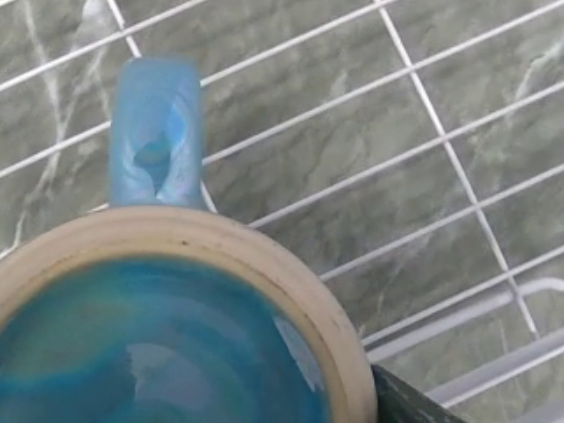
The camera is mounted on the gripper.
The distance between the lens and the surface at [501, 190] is twelve inches.
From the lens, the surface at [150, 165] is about six inches away.
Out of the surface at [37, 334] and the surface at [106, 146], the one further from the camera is the surface at [106, 146].
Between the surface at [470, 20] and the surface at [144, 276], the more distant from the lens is the surface at [470, 20].
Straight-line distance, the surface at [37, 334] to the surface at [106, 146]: seven inches.
